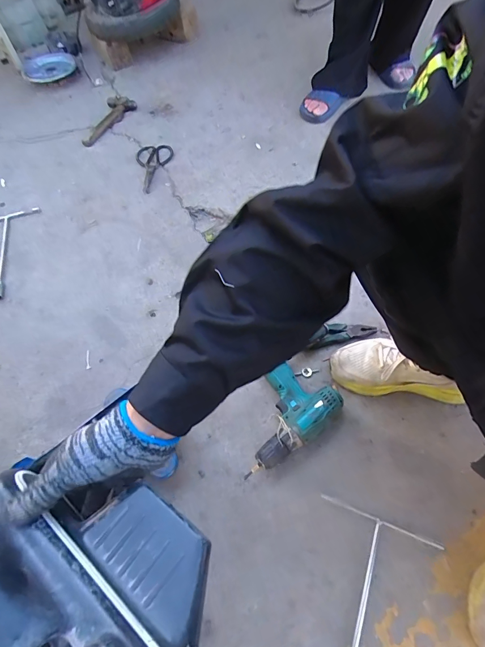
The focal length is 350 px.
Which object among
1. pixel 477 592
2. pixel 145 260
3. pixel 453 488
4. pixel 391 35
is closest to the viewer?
pixel 477 592

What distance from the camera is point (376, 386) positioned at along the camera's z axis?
661mm

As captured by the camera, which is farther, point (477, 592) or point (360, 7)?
point (360, 7)

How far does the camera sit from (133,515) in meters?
0.309

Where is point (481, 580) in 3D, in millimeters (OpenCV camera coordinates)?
(346, 372, 512)

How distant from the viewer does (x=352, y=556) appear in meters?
0.552

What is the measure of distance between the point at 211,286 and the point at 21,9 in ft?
5.119

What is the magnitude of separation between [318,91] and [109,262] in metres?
0.876

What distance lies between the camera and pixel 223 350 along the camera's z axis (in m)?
0.311

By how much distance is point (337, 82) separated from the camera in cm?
114.6

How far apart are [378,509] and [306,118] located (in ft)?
3.742

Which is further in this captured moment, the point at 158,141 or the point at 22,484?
the point at 158,141

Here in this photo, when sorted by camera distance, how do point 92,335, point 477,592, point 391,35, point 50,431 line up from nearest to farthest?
point 477,592 → point 50,431 → point 92,335 → point 391,35

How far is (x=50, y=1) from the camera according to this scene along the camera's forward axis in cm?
128.2

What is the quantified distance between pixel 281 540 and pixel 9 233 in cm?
94.6

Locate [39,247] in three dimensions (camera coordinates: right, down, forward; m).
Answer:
(-0.504, -0.189, 0.879)

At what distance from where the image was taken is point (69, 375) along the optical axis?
70.5 cm

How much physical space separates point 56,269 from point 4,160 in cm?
48.3

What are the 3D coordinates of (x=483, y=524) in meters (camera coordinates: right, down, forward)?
(0.387, 0.324, 0.569)

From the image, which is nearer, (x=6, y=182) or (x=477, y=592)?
(x=477, y=592)

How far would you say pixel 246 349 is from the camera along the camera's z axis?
0.319 meters

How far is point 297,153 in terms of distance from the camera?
42.60 inches

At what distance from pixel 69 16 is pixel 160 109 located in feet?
2.145
